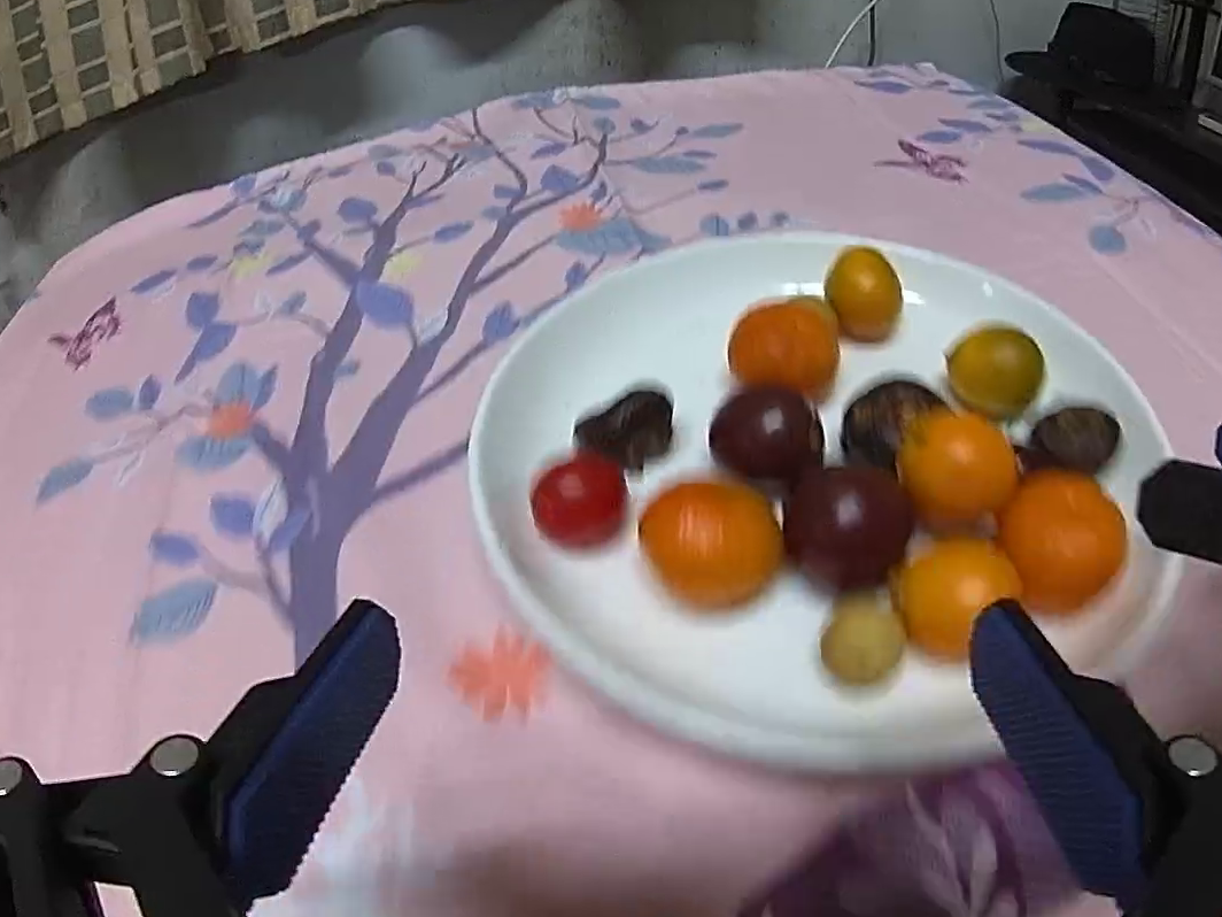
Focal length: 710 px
The real-world width of the red tomato near <578, 501> is close to 33 mm.
Of the white plate near <578, 300> and the red tomato near <578, 501>, the one with the larger depth is the white plate.
